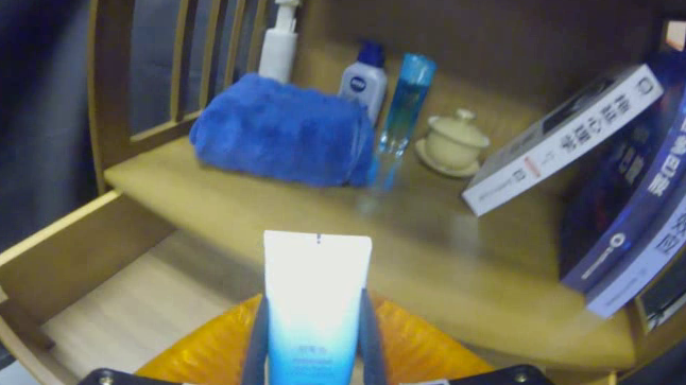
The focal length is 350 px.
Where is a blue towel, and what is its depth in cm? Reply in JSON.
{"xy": [277, 130], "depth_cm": 29.8}
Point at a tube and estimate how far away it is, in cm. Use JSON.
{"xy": [314, 261], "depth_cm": 12.7}
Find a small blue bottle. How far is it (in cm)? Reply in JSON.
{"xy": [418, 67], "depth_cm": 36.3}
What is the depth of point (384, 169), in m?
0.388
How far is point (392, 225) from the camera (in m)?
0.294
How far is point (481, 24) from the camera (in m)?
0.382
